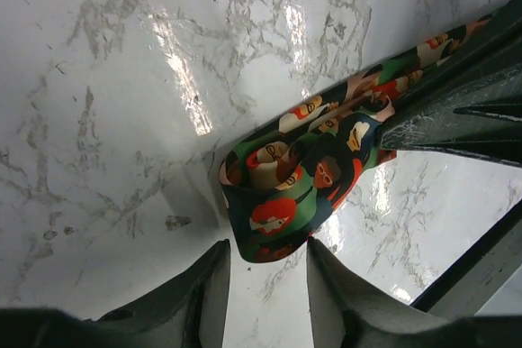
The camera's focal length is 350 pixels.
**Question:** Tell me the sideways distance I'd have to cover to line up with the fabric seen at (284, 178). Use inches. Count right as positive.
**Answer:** 0.3

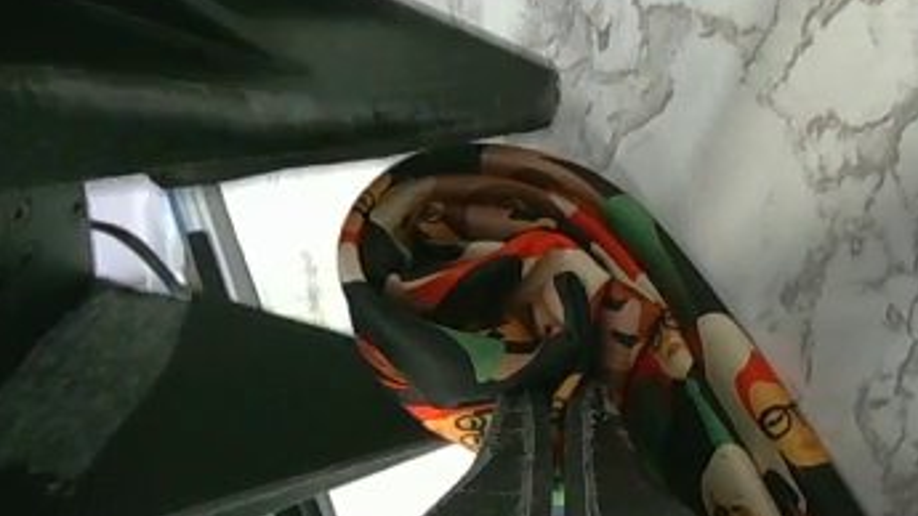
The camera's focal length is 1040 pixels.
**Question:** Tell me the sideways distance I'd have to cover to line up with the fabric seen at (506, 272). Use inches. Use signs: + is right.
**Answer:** -0.3

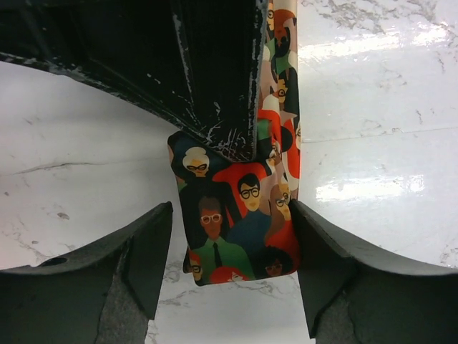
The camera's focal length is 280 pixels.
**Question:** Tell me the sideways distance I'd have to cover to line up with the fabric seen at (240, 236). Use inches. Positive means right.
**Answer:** 0.2

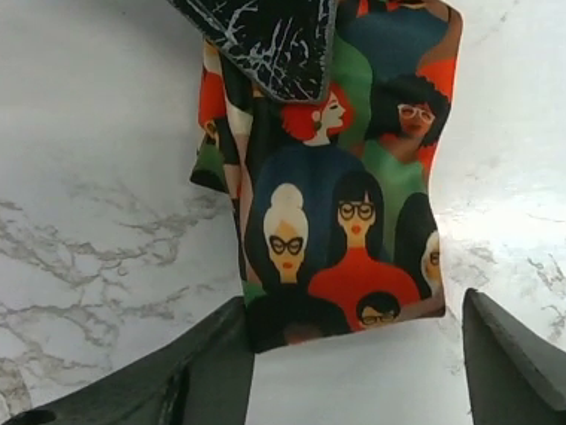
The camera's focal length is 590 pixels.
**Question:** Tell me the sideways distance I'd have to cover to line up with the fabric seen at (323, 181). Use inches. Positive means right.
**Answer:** -0.3

